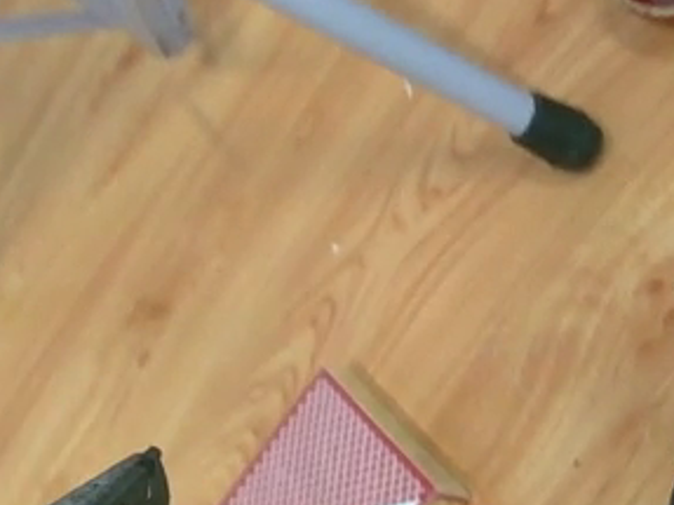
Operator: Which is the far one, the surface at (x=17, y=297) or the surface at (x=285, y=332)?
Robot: the surface at (x=17, y=297)
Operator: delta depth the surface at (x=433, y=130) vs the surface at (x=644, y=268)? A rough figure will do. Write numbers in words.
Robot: three inches
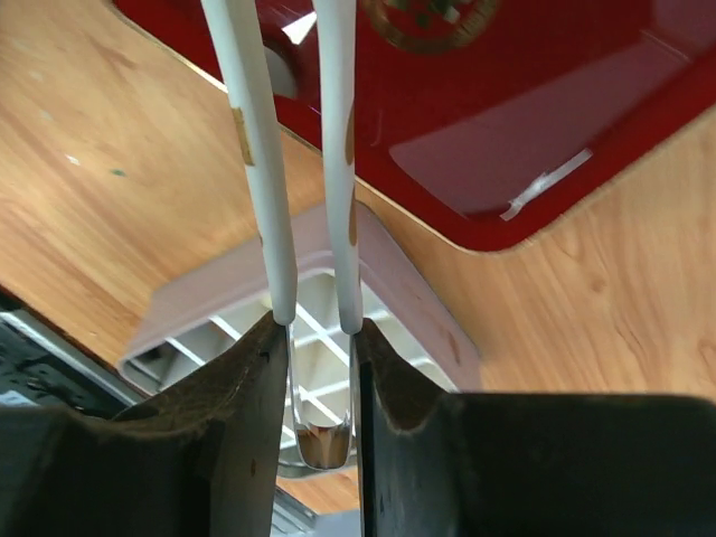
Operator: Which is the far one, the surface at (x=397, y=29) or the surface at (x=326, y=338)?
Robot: the surface at (x=326, y=338)
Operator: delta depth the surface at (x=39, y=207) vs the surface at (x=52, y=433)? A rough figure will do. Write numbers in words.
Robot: ten inches
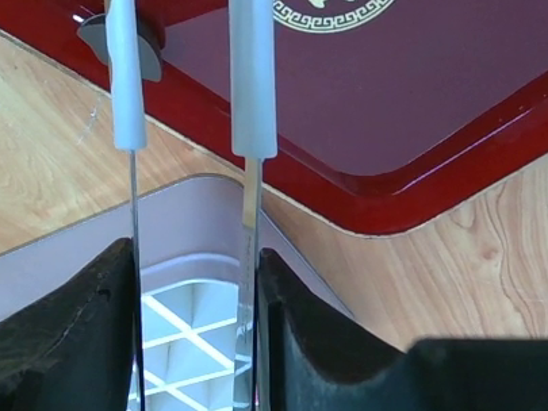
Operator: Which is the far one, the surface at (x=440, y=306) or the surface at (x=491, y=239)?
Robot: the surface at (x=440, y=306)
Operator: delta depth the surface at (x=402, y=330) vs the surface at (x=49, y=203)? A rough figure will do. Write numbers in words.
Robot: five inches
